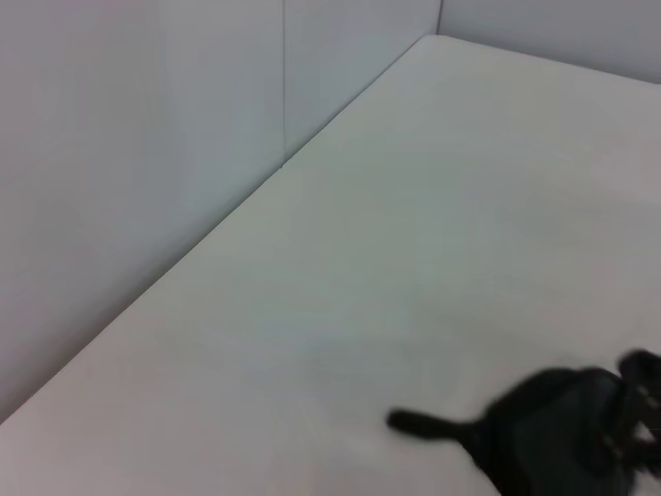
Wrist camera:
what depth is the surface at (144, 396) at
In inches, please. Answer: 16.0in.
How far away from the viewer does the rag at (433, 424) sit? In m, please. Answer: 0.399m.
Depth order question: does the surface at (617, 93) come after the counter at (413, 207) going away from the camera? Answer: Yes.
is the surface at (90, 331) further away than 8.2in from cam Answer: Yes.
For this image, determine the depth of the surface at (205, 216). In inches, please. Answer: 20.8in.
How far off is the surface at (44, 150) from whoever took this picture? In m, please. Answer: 0.357m.
